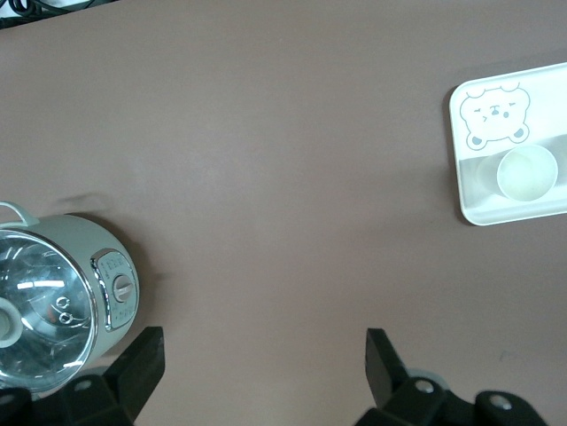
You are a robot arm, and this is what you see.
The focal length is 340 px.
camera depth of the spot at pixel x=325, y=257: 0.571 m
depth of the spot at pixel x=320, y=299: 0.581 m
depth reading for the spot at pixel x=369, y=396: 0.595 m
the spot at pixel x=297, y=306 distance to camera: 0.585 m
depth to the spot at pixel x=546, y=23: 0.504 m
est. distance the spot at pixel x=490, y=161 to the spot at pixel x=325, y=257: 0.294 m
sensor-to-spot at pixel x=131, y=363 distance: 0.120 m
